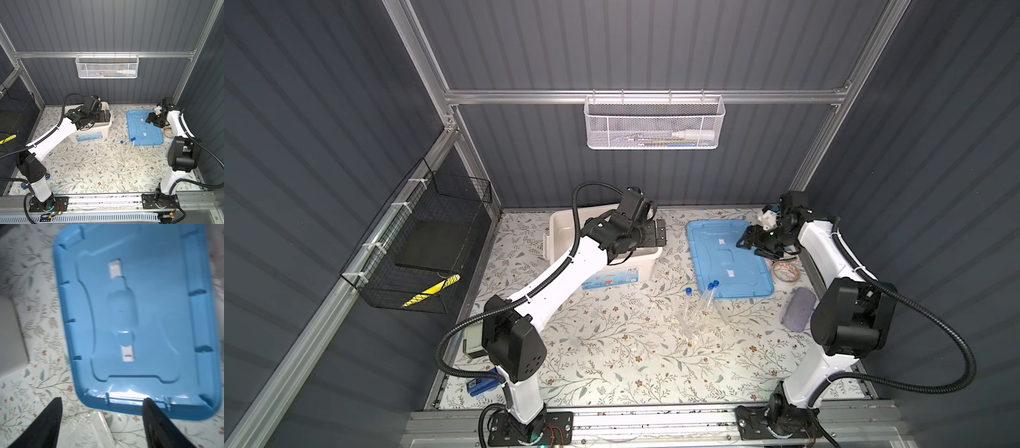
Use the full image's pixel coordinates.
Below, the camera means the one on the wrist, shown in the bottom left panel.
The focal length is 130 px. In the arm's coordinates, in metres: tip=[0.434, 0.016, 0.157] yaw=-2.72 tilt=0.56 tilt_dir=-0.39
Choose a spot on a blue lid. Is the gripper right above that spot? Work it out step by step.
Blue lid: at (143, 311)
Where the gripper would land: (132, 358)
Offset right in the image ≈ 0.017 m
Offset up in the image ≈ 0.075 m
Image right, in the arm's axes = (cos(yaw), sin(yaw)) = (cos(-2.72), sin(-2.72)) = (-0.912, -0.409)
Image up, in the arm's axes = (-sin(yaw), cos(yaw)) = (0.409, -0.912)
Move = offset right · image right + offset up · image up = 0.017 · (-0.912, -0.409) + 0.075 · (0.409, -0.912) = (0.015, -0.075) m
Goal = tip + move = (0.434, 0.016) + (0.015, -0.075) = (0.449, -0.059) m
Distance to move = √(0.015² + (-0.075)²) = 0.076 m
Lined up (within 0.02 m)? 0.076 ≥ 0.02, so no
